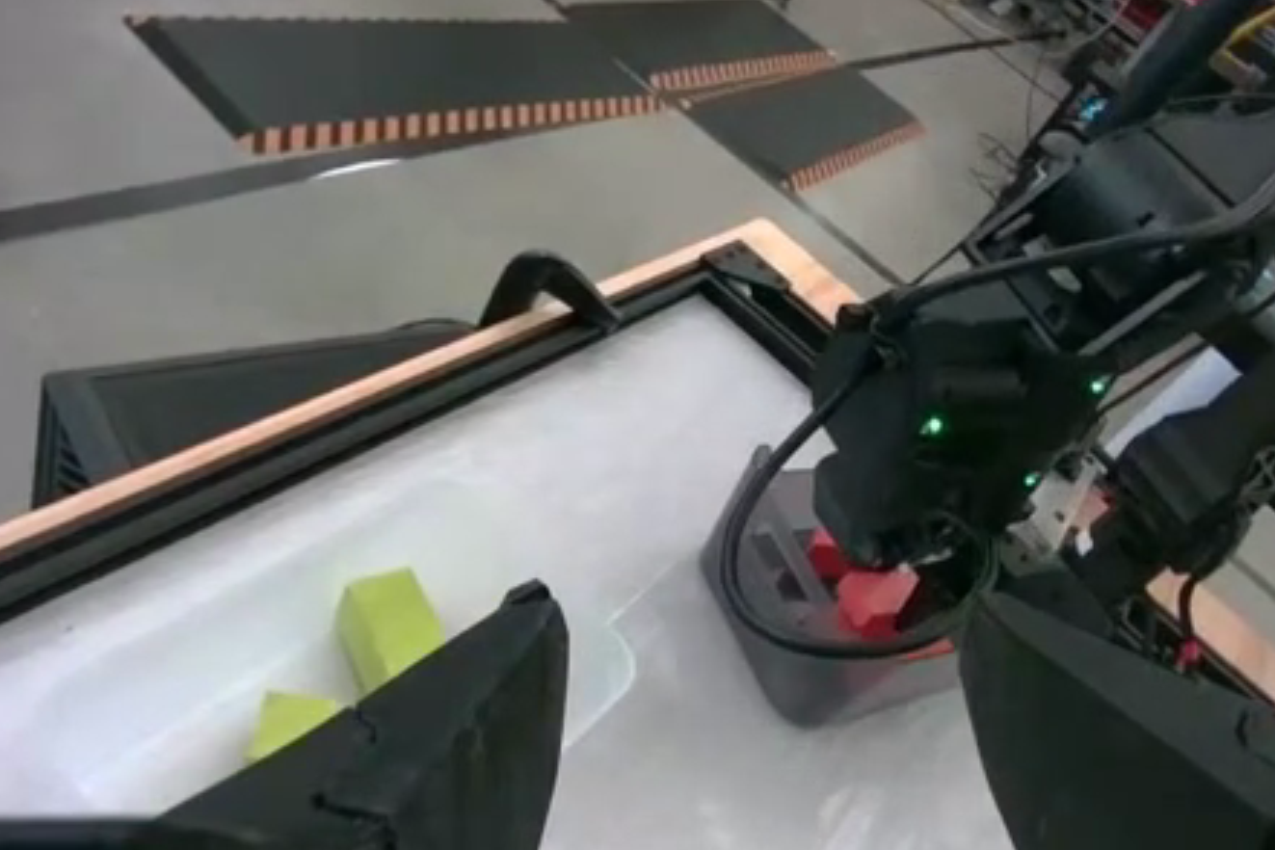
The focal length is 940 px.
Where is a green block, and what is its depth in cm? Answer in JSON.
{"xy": [391, 628], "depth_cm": 39.0}
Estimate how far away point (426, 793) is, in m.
0.063
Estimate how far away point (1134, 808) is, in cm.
7.3
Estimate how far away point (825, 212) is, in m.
2.922
